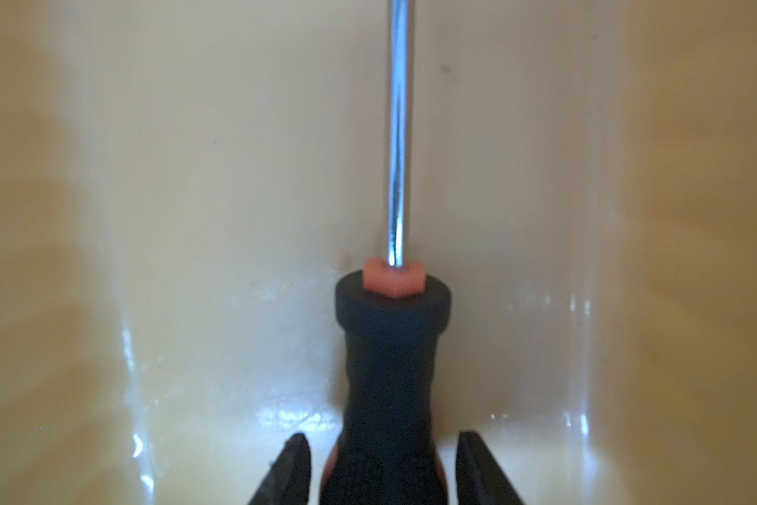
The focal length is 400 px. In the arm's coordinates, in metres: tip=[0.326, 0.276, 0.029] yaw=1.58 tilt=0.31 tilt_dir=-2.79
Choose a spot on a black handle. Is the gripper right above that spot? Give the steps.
Black handle: at (389, 375)
Where the gripper would land: (388, 444)
Offset right in the image ≈ 0.001 m
Offset up in the image ≈ 0.021 m
Image right, in the arm's axes = (cos(yaw), sin(yaw)) = (cos(1.58), sin(1.58)) = (-0.009, 1.000)
Image up, in the arm's axes = (-sin(yaw), cos(yaw)) = (-1.000, -0.009)
Move = offset right · image right + offset up · image up = 0.001 · (-0.009, 1.000) + 0.021 · (-1.000, -0.009) = (-0.021, 0.001) m
Target = tip + move = (0.326, 0.276) + (-0.021, 0.001) = (0.305, 0.277) m
Length of the move = √((-0.021)² + 0.001²) = 0.021 m
Lined up (within 0.02 m)? 0.021 ≥ 0.02, so no
